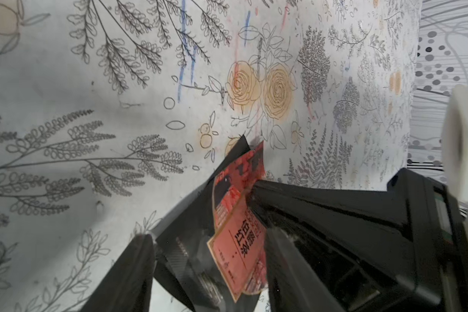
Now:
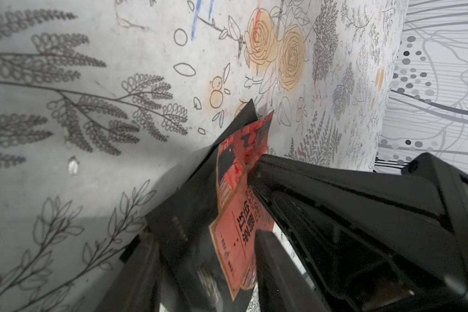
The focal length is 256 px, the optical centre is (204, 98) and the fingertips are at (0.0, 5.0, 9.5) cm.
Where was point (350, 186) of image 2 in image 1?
[328, 203]
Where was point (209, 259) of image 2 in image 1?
[209, 268]
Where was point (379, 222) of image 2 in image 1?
[348, 234]
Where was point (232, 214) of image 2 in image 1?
[229, 232]
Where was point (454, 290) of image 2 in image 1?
[406, 287]
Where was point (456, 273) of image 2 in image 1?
[407, 273]
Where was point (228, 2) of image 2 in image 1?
[206, 66]
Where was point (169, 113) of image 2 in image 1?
[167, 159]
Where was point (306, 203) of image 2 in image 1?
[291, 220]
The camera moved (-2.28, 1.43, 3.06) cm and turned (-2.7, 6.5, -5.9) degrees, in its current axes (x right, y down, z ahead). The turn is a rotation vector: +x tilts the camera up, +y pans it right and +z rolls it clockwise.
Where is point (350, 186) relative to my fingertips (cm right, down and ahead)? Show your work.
Match in image 1: (328, 203)
Lens distortion: small
Corrected for the turn = (328, 203) rotated by (2.7, -6.5, 5.9) degrees = (282, 195)
Shift in x = 282 − 350 = -68 px
Pixels from centre = 282 − 204 = 78 px
Depth = (focal length × move right − pixels from centre × move ahead) / shift = (256 × (-2.28) − 78 × 3.06) / (-68) = (-583.68 − 238.68) / (-68) = -822.36 / (-68) = 12.1 cm
Right of the camera ≈ 6.9 cm
Down from the camera ≈ 3.9 cm
Offset = (right, down, depth) − fingertips = (6.9, 3.9, 12.1) − (0.0, 5.0, 9.5) = (6.9, -1.1, 2.6) cm
Would closing now pinch that exact spot? no
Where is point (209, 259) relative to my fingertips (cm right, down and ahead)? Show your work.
Match in image 1: (209, 268)
Lens distortion: small
Corrected for the turn = (209, 268) rotated by (2.7, -6.5, 5.9) degrees = (164, 251)
Shift in x = 164 − 209 = -45 px
Pixels from centre = 164 − 204 = -40 px
Depth = (focal length × move right − pixels from centre × move ahead) / shift = (256 × (-2.28) − (-40) × 3.06) / (-45) = (-583.68 − (-122.4)) / (-45) = -461.28 / (-45) = 10.3 cm
Right of the camera ≈ 0.2 cm
Down from the camera ≈ 6.0 cm
Offset = (right, down, depth) − fingertips = (0.2, 6.0, 10.3) − (0.0, 5.0, 9.5) = (0.2, 1.0, 0.8) cm
Would closing now pinch that exact spot? maybe
